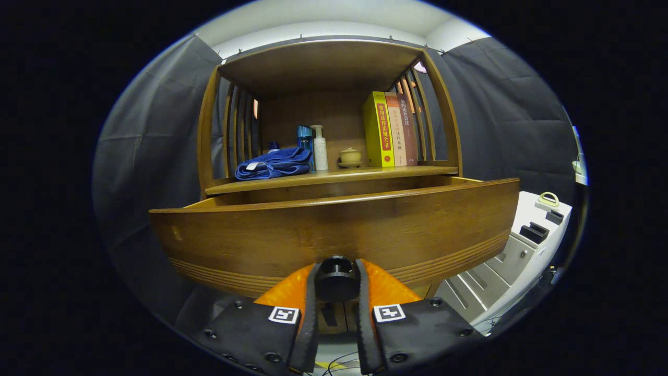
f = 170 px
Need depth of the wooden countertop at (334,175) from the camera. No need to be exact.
about 12in

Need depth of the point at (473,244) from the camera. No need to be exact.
about 6in

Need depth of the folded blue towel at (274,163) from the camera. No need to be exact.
about 15in

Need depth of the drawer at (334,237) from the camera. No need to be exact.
about 6in

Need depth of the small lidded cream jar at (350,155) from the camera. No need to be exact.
about 22in

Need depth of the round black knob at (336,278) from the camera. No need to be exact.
about 4in

